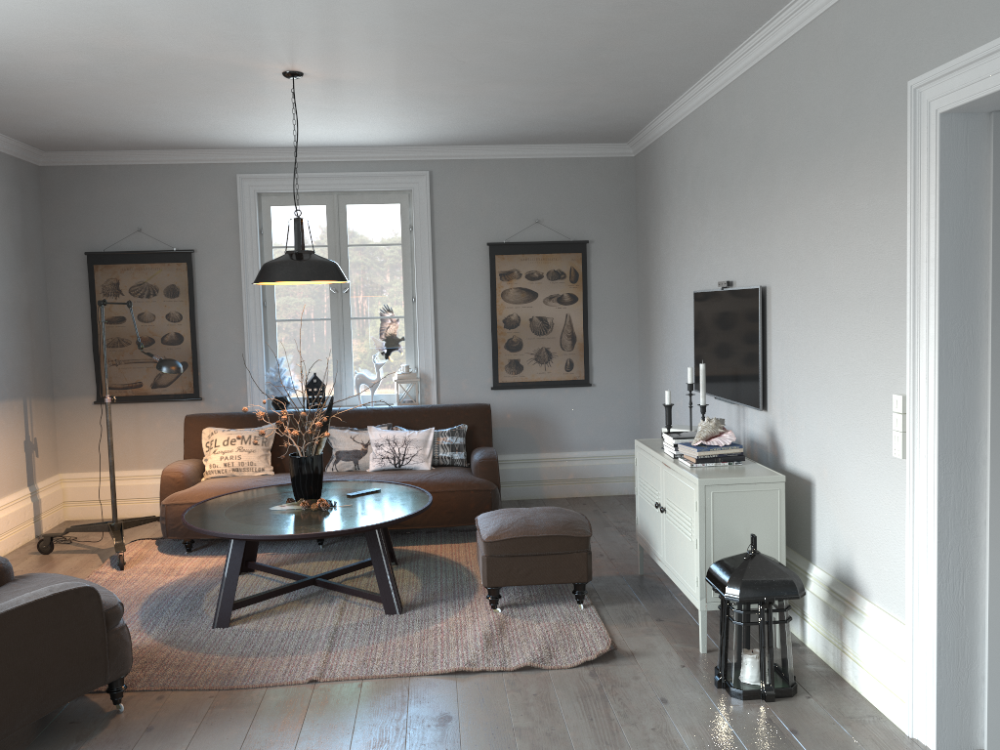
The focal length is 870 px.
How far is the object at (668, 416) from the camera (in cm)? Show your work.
Edges: (666, 389), (663, 437)
Physical span ≈ 24.4 cm
Span in pixels = √((666 - 663)² + (437 - 389)²) = 48 px
Depth = focal length × physical span / span in pixels = 870 × 24.4 / 48 = 442.2 cm
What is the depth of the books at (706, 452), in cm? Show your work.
Edges: (678, 451), (743, 450)
Physical span ≈ 30.2 cm
Span in pixels = √((743 - 678)² + (451 - 450)²) = 65 px
Depth = focal length × physical span / span in pixels = 870 × 30.2 / 65 = 404.2 cm
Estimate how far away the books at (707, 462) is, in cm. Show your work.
Edges: (679, 460), (744, 461)
Physical span ≈ 30.4 cm
Span in pixels = √((744 - 679)² + (461 - 460)²) = 65 px
Depth = focal length × physical span / span in pixels = 870 × 30.4 / 65 = 406.9 cm
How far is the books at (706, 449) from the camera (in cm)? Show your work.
Edges: (679, 451), (743, 449)
Physical span ≈ 29.8 cm
Span in pixels = √((743 - 679)² + (451 - 449)²) = 64 px
Depth = focal length × physical span / span in pixels = 870 × 29.8 / 64 = 405.1 cm
